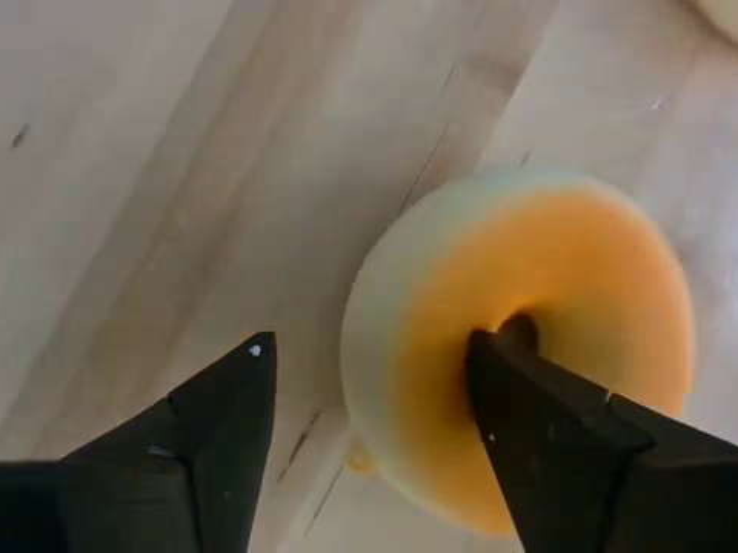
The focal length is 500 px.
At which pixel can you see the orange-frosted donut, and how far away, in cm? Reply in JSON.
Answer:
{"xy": [538, 331], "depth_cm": 11.5}

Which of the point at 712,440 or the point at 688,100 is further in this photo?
the point at 688,100

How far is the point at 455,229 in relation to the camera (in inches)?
3.92

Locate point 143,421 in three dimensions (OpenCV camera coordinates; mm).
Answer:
(-30, 19, 65)

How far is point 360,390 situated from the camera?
101 millimetres

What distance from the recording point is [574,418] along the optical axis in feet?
0.23

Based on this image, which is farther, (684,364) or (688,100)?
(688,100)

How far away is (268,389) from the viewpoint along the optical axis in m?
0.09

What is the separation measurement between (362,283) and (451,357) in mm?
24

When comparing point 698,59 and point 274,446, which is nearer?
point 274,446

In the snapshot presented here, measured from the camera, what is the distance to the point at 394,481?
10.2 centimetres

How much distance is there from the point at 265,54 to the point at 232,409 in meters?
0.09

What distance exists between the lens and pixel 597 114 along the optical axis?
145 millimetres

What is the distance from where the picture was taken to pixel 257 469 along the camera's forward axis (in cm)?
8.6

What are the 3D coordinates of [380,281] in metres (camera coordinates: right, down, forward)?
(0.002, 0.001, 0.102)

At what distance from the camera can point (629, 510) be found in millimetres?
60

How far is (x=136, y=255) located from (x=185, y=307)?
0.02m

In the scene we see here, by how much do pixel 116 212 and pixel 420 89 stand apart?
0.08m
